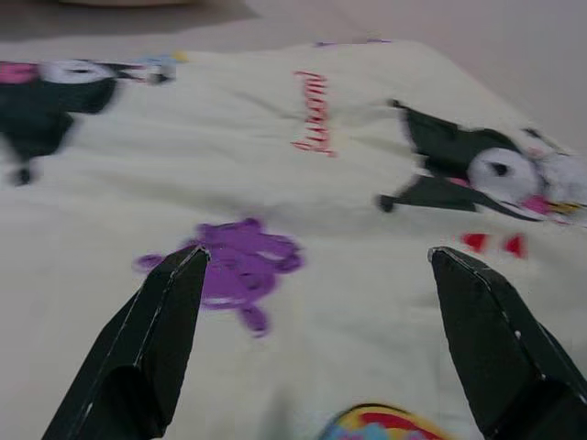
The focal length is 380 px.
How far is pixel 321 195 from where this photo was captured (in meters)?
0.362

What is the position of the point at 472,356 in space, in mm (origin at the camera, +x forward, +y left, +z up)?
(85, -41, -32)

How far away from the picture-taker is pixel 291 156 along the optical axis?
40.0 cm

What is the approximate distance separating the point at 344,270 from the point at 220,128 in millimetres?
229

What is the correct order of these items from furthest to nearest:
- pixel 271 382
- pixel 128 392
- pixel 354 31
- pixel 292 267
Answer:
1. pixel 354 31
2. pixel 292 267
3. pixel 271 382
4. pixel 128 392

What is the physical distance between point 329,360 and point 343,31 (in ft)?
2.784

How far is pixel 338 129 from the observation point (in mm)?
446

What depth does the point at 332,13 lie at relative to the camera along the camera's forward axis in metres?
0.894

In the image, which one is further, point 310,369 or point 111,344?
point 310,369

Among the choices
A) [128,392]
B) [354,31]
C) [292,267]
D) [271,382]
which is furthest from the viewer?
[354,31]

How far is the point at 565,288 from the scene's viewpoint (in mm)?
324

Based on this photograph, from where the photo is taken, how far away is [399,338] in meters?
0.244

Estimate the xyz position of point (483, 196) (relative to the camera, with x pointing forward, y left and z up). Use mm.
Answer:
(381, -193, 22)

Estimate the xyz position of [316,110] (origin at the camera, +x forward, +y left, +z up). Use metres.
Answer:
(0.461, -0.025, 0.133)

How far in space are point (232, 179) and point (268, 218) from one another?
0.063 metres

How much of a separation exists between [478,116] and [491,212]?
0.510 ft

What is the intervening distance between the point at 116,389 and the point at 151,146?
1.102ft

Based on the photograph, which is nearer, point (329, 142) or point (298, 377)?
point (298, 377)

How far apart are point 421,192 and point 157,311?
349 mm

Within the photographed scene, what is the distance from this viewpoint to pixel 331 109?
0.467 meters

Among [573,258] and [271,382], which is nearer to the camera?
[271,382]

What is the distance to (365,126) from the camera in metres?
0.453

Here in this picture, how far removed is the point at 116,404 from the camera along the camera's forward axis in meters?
0.066
